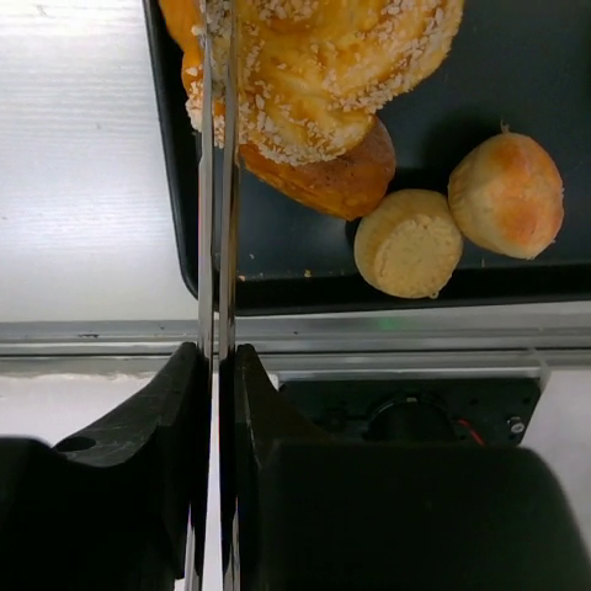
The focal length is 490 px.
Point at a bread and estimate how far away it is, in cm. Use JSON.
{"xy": [505, 185], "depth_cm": 24.1}
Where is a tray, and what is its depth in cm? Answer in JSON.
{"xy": [533, 64], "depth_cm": 25.6}
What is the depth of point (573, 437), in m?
0.39
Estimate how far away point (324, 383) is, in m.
0.37
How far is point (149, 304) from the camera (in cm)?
34.0
